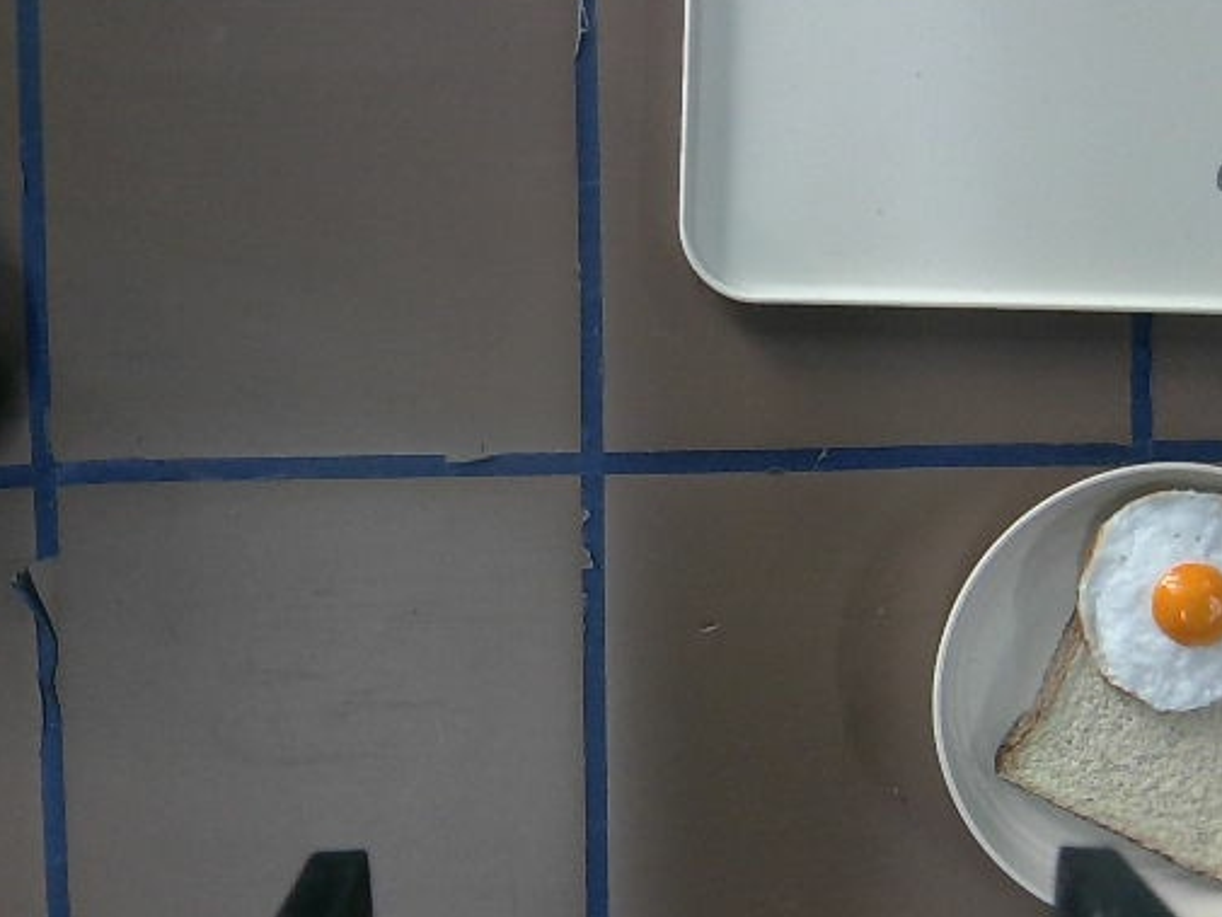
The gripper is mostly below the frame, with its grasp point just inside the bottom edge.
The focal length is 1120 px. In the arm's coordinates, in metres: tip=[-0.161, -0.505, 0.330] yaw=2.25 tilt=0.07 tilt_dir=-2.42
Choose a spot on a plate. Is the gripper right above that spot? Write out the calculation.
Plate: at (1015, 603)
Where the gripper would land: (648, 578)
Gap right in the image: about 0.160 m
Gap up in the image: about -0.012 m
Image right, in the arm's axes = (cos(yaw), sin(yaw)) = (cos(2.25), sin(2.25)) = (-0.628, 0.778)
Image up, in the arm's axes = (-sin(yaw), cos(yaw)) = (-0.778, -0.628)
Move = gap right * image right + gap up * image up = 0.160 * (-0.628, 0.778) + (-0.012) * (-0.778, -0.628) = (-0.091, 0.132) m
Target = tip + move = (-0.161, -0.505) + (-0.091, 0.132) = (-0.252, -0.373) m
Distance to move = sqrt((-0.091)^2 + 0.132^2) = 0.160 m
Lined up (within 0.02 m)? 0.160 >= 0.02, so no
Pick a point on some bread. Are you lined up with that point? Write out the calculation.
Bread: at (1177, 785)
Where the gripper would land: (648, 578)
Gap right in the image: about 0.226 m
Gap up in the image: about -0.088 m
Image right, in the arm's axes = (cos(yaw), sin(yaw)) = (cos(2.25), sin(2.25)) = (-0.628, 0.778)
Image up, in the arm's axes = (-sin(yaw), cos(yaw)) = (-0.778, -0.628)
Move = gap right * image right + gap up * image up = 0.226 * (-0.628, 0.778) + (-0.088) * (-0.778, -0.628) = (-0.073, 0.231) m
Target = tip + move = (-0.161, -0.505) + (-0.073, 0.231) = (-0.234, -0.274) m
Distance to move = sqrt((-0.073)^2 + 0.231^2) = 0.242 m
Lined up (within 0.02 m)? 0.242 >= 0.02, so no
